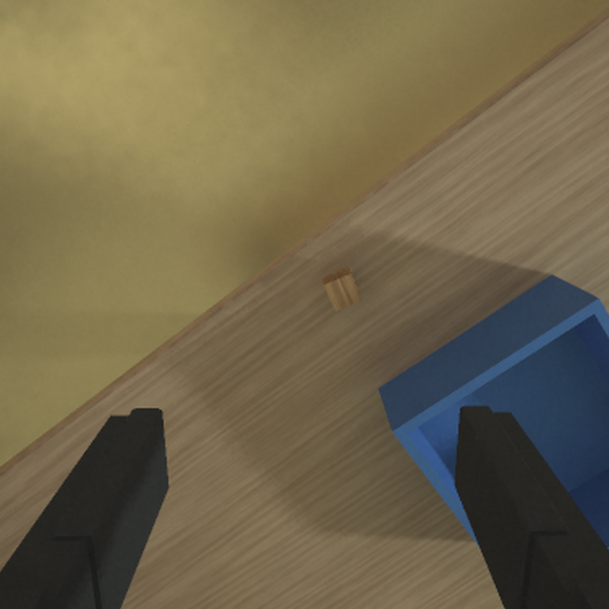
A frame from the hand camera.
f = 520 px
- camera depth of the block at pixel (x=342, y=289) (m): 0.337
- farther from camera (the bin at pixel (x=557, y=407) vs the surface at (x=31, y=115)): surface at (x=31, y=115)
- estimated 3D distance, the bin at pixel (x=557, y=407) to the block at pixel (x=342, y=289) (m): 0.187
- dist the surface at (x=363, y=392) to the surface at (x=31, y=115) (m): 1.049
- depth reading for the surface at (x=7, y=515) (m): 0.407
- estimated depth of the surface at (x=591, y=180) (m): 0.337
- depth of the surface at (x=460, y=327) (m): 0.366
